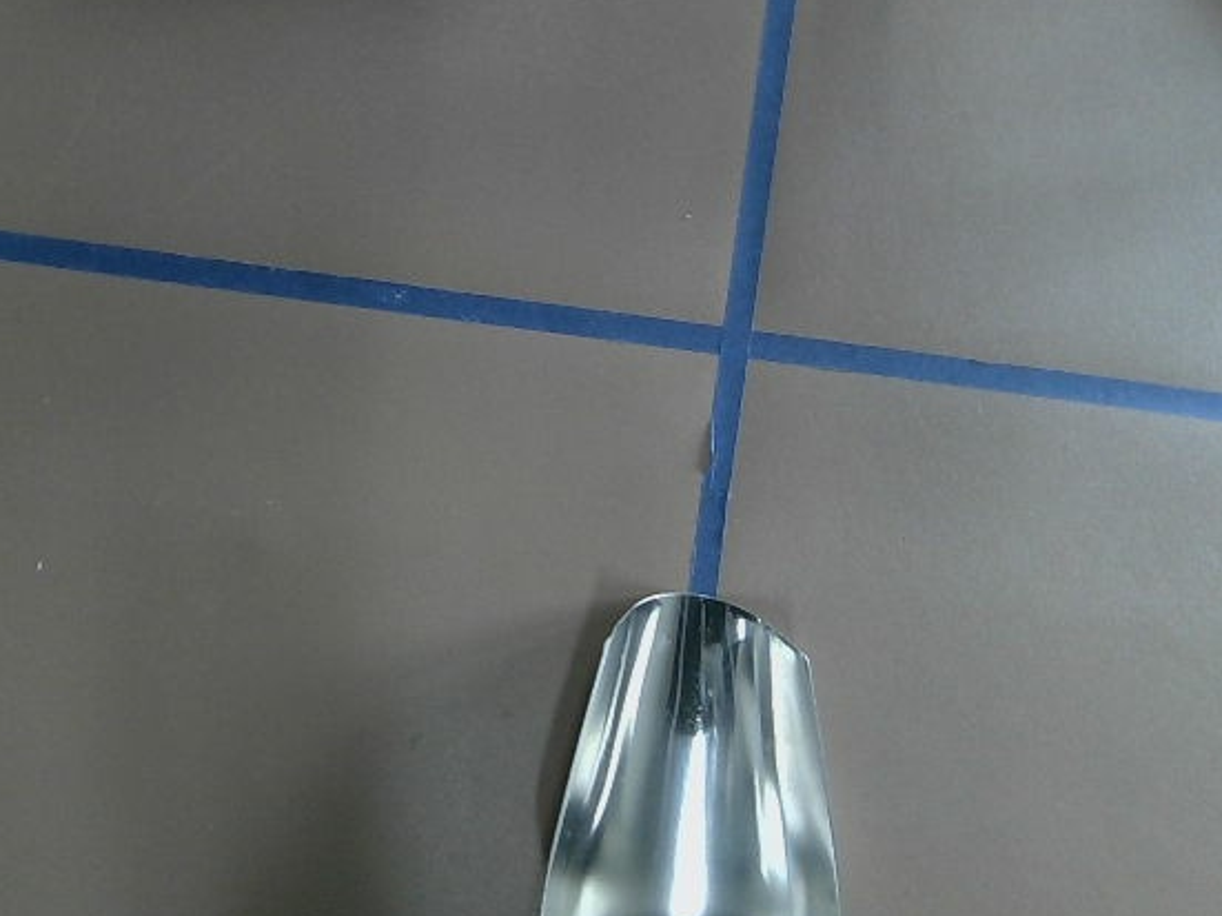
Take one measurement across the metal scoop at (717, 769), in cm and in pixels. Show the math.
Actual size ≈ 8.4 cm
Edges: (573, 769), (821, 769)
Size in pixels = 821 − 573 = 248 px
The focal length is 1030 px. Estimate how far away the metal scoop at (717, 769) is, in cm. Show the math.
Depth = focal length × actual size ÷ size in pixels = 1030 × 8.4 ÷ 248 = 34.9 cm
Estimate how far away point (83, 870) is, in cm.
34.7
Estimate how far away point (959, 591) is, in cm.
36.8
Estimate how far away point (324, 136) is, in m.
0.35
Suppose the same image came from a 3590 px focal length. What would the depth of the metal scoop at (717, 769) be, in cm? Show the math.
Depth = focal length × actual size ÷ size in pixels = 3590 × 8.4 ÷ 248 = 121.6 cm
